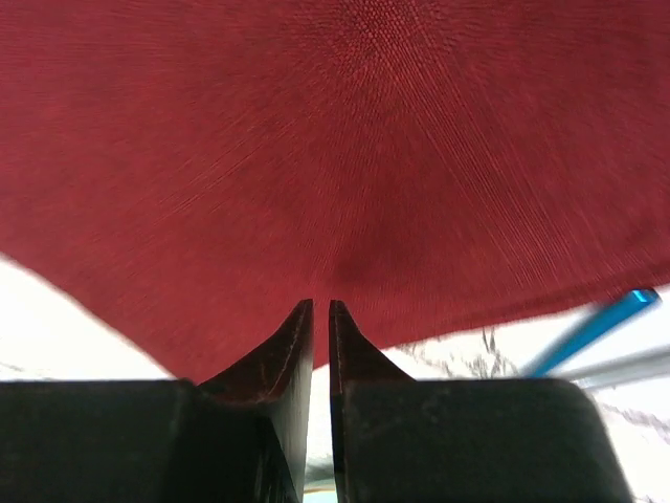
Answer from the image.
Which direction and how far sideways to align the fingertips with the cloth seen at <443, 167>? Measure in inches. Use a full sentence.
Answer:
The off-center distance of the cloth seen at <443, 167> from the gripper centerline is 1.4 inches right.
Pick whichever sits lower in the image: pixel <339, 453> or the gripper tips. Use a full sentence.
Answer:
Pixel <339, 453> is lower in the image.
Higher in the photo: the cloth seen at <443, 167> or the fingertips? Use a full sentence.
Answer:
The cloth seen at <443, 167> is higher in the photo.
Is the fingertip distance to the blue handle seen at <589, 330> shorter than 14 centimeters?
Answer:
yes
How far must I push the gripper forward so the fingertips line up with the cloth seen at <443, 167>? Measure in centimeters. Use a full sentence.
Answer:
Measured along the approach axis, the fingertips are short of the cloth seen at <443, 167> by 1.4 centimeters.
